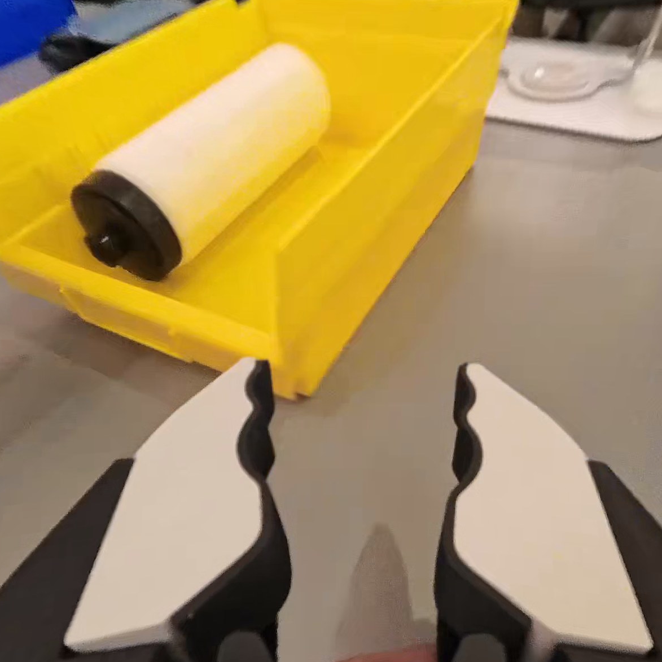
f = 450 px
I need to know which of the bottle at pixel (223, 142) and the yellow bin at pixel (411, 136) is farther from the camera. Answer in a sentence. Of the pair the bottle at pixel (223, 142) and the yellow bin at pixel (411, 136), the one farther out is the bottle.
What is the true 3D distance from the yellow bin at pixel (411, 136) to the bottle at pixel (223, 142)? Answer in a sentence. The estimated distance from the bottle at pixel (223, 142) to the yellow bin at pixel (411, 136) is 138 millimeters.
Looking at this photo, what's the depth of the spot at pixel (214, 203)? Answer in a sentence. Looking through the camera, the spot at pixel (214, 203) is about 314 millimeters away.
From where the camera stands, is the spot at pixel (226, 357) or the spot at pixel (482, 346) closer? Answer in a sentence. In this photo, of the spot at pixel (226, 357) and the spot at pixel (482, 346), the one closer to the camera is the spot at pixel (226, 357).
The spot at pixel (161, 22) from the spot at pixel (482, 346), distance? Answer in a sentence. The real-world distance between the spot at pixel (161, 22) and the spot at pixel (482, 346) is approximately 646 millimeters.
